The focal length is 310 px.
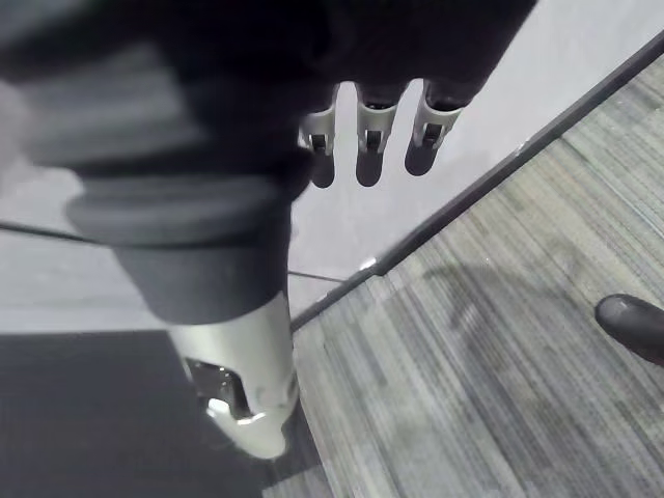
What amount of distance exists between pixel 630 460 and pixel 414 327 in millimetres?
366

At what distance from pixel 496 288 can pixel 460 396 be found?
0.697 feet

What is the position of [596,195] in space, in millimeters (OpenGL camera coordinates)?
(448, 108, -507)

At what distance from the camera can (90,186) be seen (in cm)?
4.6

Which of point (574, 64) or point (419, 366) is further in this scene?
point (419, 366)

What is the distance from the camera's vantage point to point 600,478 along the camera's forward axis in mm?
453

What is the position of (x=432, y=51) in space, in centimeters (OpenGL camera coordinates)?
(2.3, 4.4, -6.6)

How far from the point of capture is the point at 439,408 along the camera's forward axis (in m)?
0.60

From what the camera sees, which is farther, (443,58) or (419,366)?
(419,366)

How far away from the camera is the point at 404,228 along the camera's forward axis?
0.65m

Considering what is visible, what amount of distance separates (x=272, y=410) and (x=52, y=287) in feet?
1.40

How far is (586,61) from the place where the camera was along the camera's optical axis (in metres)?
0.46

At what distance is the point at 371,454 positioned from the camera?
67.2 cm

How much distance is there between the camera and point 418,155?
0.15 m

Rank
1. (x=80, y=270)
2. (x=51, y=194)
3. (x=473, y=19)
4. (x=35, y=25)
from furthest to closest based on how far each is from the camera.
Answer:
(x=80, y=270), (x=51, y=194), (x=473, y=19), (x=35, y=25)

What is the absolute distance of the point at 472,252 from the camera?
1.989 feet

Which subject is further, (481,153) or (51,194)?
(481,153)

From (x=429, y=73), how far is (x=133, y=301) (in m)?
0.50

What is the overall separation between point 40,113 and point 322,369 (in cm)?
79.0

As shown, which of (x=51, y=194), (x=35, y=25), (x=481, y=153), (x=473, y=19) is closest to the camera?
(x=35, y=25)

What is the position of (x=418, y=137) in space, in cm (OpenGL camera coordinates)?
(4.4, 5.7, -14.4)

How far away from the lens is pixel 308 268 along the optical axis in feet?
2.00
